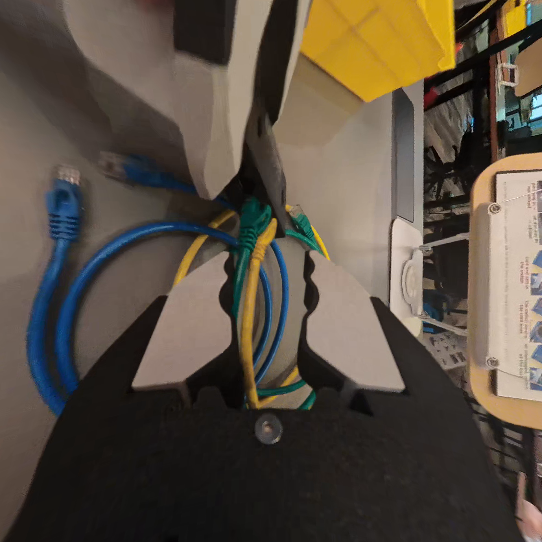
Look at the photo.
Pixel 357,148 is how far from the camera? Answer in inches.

13.0

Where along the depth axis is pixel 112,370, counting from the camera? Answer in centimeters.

6.4

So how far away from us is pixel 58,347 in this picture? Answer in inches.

4.6

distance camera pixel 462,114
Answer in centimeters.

424.0

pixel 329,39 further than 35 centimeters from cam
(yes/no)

no

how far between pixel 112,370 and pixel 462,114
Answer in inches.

246.6

